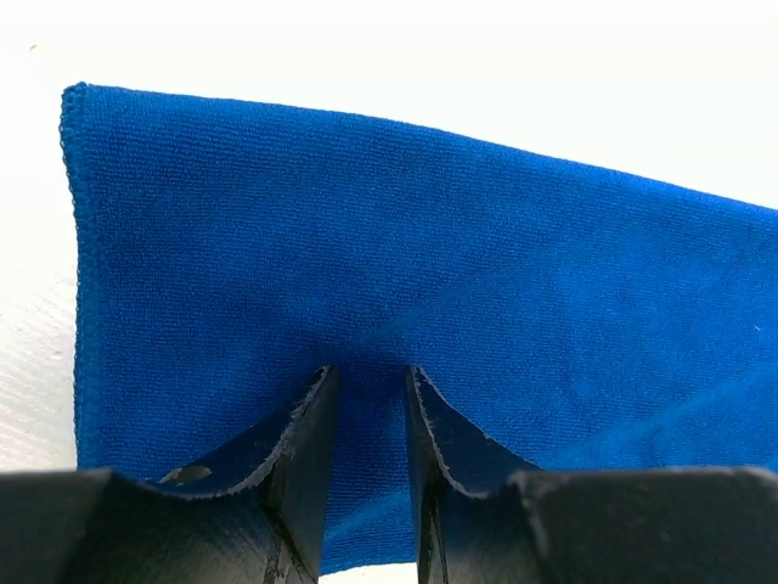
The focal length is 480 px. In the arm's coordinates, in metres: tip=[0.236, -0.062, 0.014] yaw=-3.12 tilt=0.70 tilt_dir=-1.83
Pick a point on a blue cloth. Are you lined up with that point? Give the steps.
Blue cloth: pixel (585, 307)
Where the gripper would land if lowered vertically: (368, 369)
Offset right in the image ≈ 0.079 m
Offset up in the image ≈ 0.017 m
Image right, in the arm's axes = (cos(yaw), sin(yaw)) = (cos(-3.12), sin(-3.12)) = (-1.000, -0.022)
Image up, in the arm's axes = (-sin(yaw), cos(yaw)) = (0.022, -1.000)
Move = offset right × image right + offset up × image up = 0.079 × (-1.000, -0.022) + 0.017 × (0.022, -1.000) = (-0.079, -0.019) m
New position = tip + move = (0.236, -0.062) + (-0.079, -0.019) = (0.157, -0.081) m
Length of the move = √((-0.079)² + (-0.019)²) = 0.081 m
Lined up (within 0.02 m)? 0.081 ≥ 0.02, so no
